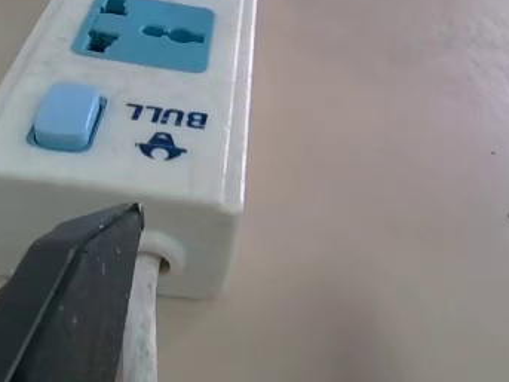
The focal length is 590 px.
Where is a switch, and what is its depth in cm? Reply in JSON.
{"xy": [71, 106], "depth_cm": 12.6}
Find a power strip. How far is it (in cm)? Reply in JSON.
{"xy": [120, 104], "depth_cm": 13.4}
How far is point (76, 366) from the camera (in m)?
0.071
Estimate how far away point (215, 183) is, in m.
0.123
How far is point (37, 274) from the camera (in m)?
0.071
